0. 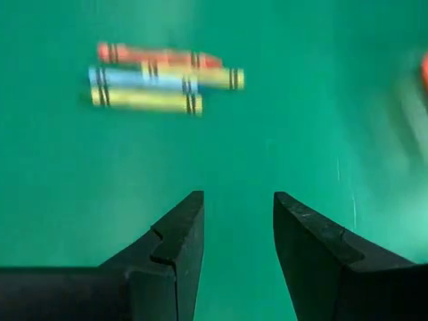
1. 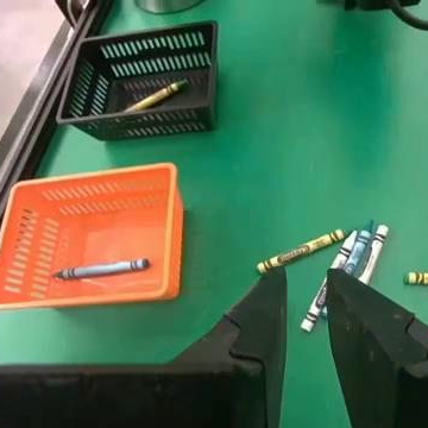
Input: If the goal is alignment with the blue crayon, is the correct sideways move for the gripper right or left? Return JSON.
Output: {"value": "left"}
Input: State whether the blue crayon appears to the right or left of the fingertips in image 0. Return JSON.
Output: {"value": "left"}
